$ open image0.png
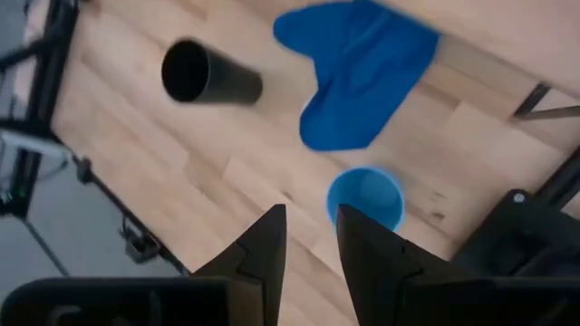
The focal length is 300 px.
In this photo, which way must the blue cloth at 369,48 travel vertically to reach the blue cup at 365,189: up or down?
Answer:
down
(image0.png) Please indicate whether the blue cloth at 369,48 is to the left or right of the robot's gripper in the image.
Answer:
right
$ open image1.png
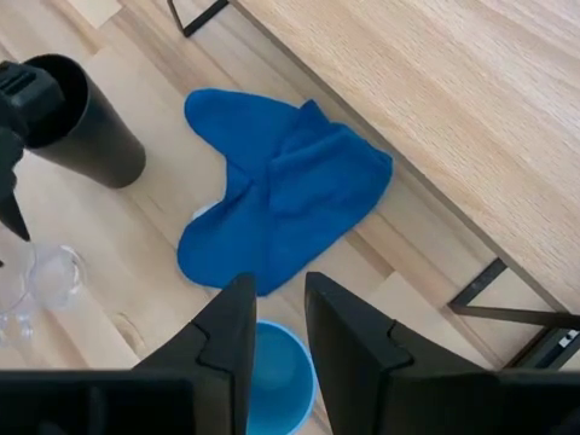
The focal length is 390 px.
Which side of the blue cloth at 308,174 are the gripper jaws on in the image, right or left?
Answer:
left
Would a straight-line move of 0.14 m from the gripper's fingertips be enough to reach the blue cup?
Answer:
No.
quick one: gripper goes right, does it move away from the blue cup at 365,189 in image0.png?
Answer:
No.
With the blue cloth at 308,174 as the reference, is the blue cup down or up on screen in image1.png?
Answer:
down
